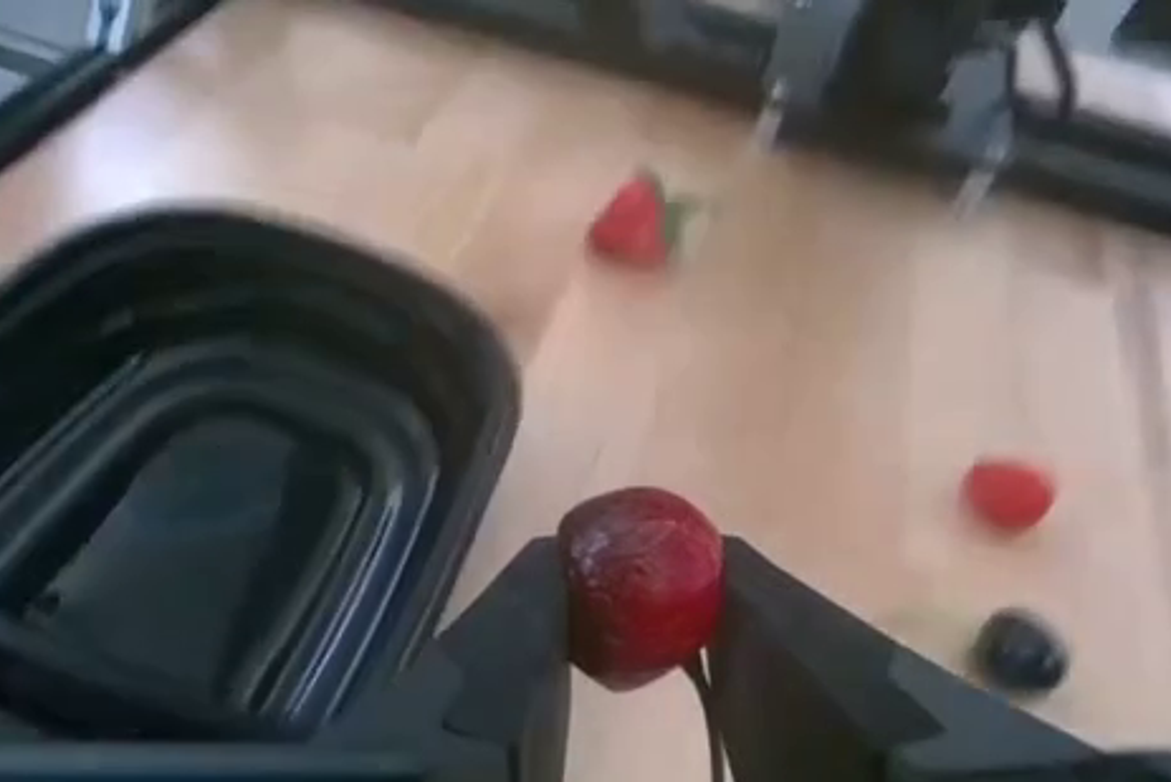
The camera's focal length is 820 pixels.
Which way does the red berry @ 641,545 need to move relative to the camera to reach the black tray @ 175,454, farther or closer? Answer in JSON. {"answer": "farther"}
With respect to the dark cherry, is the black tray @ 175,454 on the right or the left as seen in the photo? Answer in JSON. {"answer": "left"}
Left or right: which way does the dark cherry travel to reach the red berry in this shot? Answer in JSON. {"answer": "left"}
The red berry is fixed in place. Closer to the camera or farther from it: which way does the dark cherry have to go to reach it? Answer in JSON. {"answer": "closer"}
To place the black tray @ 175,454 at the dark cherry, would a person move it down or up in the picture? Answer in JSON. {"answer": "down"}
